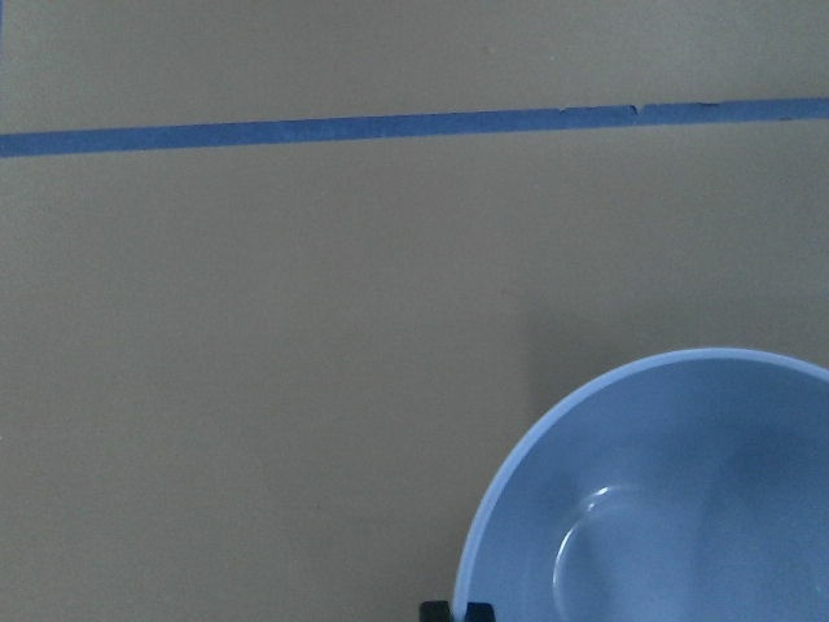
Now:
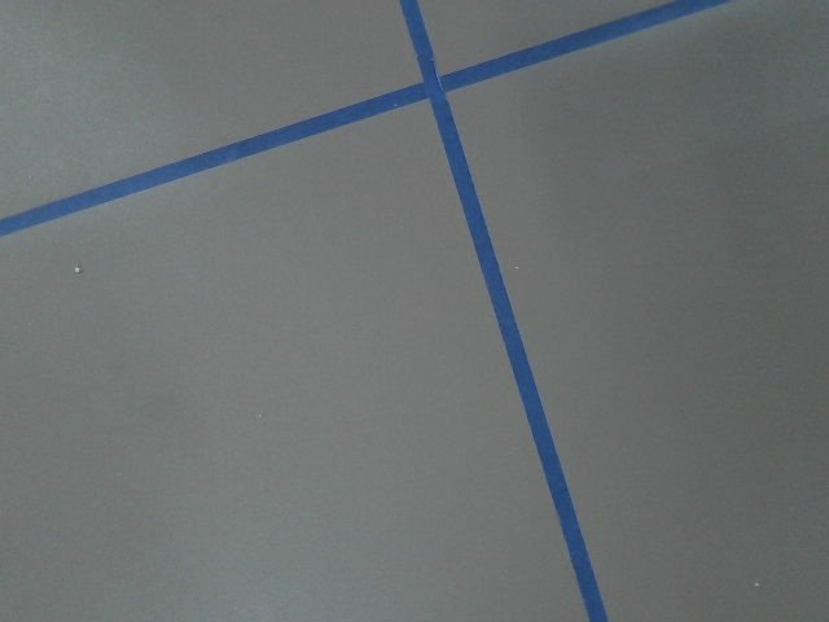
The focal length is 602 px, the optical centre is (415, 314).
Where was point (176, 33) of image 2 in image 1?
out of view
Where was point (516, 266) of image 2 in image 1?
[5, 430]
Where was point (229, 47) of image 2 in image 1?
out of view
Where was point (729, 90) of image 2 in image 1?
[383, 250]
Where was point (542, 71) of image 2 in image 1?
[135, 163]
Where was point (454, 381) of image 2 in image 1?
out of view
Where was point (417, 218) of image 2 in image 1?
out of view
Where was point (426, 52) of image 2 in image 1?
out of view
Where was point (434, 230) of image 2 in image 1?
out of view
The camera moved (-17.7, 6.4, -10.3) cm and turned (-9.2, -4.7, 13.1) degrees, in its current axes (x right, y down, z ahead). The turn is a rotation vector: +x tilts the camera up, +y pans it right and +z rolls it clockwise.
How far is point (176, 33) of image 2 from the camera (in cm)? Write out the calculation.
Match in image 1: out of view, so can't triangulate
Depth by eye: about 35.2 cm
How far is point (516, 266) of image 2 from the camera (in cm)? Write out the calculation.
Match in image 1: (5, 430)
Lens distortion: small
Corrected for the turn = (5, 430) rotated by (9.2, 4.7, -13.1) degrees = (106, 407)
Parallax in x = 106 - 516 = -410 px
Pixels from centre = 106 - 415 = -309 px
Depth = (focal length * move right - pixels from centre * move ahead) / parallax = (602 * (-17.7) - (-309) * (-10.3)) / (-410) = (-10655.4 - 3182.7) / (-410) = -13838.1 / (-410) = 33.8 cm
